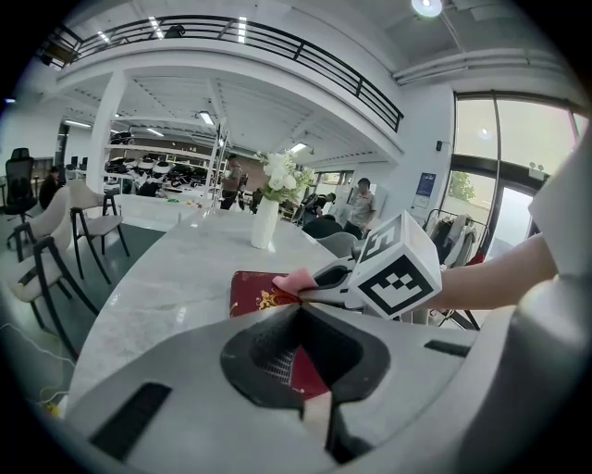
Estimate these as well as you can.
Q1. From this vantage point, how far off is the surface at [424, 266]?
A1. 9 cm

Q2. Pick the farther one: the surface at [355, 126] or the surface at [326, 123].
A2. the surface at [326, 123]

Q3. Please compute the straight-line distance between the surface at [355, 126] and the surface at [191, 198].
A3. 313 cm

